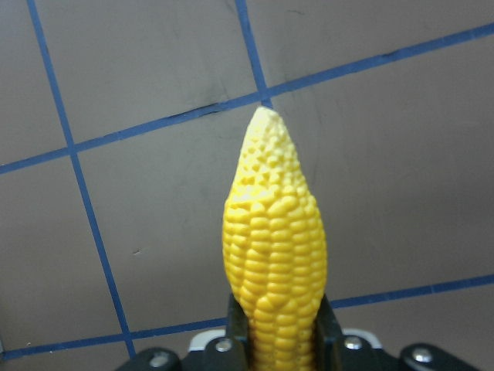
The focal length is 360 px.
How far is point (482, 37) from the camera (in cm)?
33.2
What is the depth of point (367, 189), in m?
0.369
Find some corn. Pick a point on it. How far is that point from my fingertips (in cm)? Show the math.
Where the fingertips would meet: at (276, 315), depth ≈ 16.0 cm
Corn: at (273, 231), depth ≈ 12.8 cm
Forward = object depth - fingertip depth = 12.8 - 16.0 = -3.2 cm
Right of the fingertips ≈ -0.4 cm
Down from the fingertips ≈ -4.2 cm
Distance = √(forward² + right² + down²) = √((-3.2)² + (-0.4)² + (-4.2)²) = 5.3 cm
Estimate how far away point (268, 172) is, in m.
0.131
